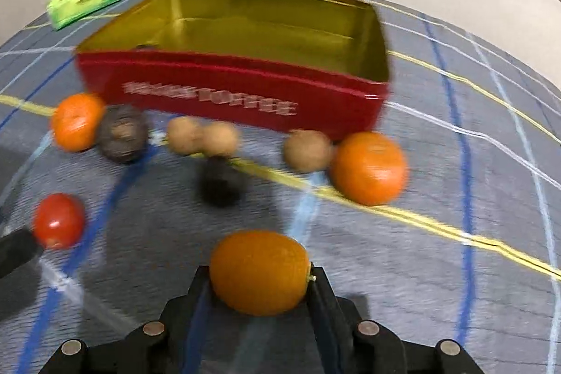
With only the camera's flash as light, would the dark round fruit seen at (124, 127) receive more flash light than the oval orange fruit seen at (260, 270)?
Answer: No.
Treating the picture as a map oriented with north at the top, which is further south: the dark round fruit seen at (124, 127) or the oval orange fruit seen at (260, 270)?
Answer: The oval orange fruit.
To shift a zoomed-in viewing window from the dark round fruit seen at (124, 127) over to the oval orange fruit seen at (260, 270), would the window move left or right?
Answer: Right.
